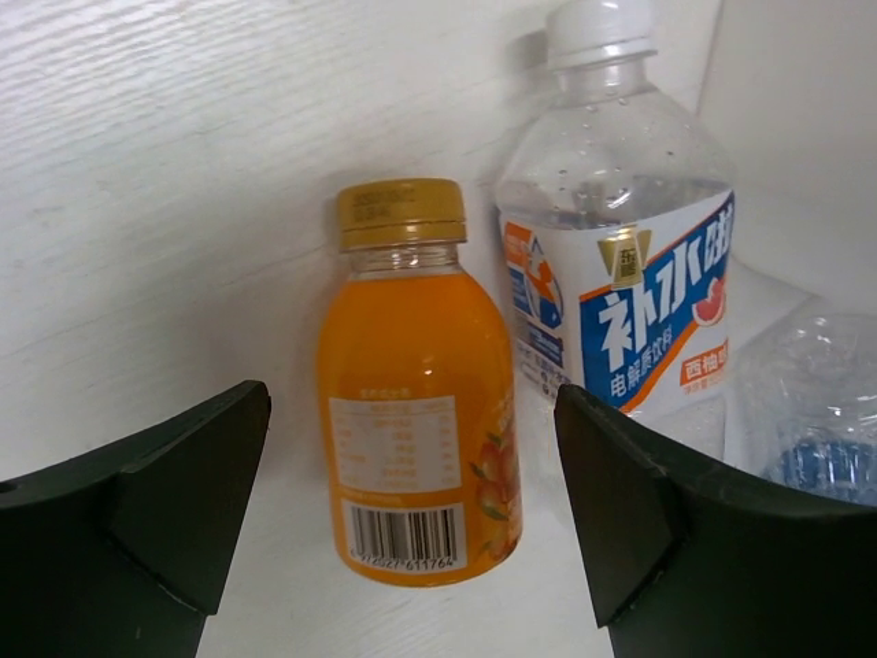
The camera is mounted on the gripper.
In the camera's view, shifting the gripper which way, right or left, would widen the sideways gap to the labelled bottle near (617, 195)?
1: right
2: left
2: left
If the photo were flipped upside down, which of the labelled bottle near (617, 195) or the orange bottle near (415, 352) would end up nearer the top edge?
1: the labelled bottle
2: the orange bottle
2: the orange bottle
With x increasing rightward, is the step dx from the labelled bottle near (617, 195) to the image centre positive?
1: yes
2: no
2: no
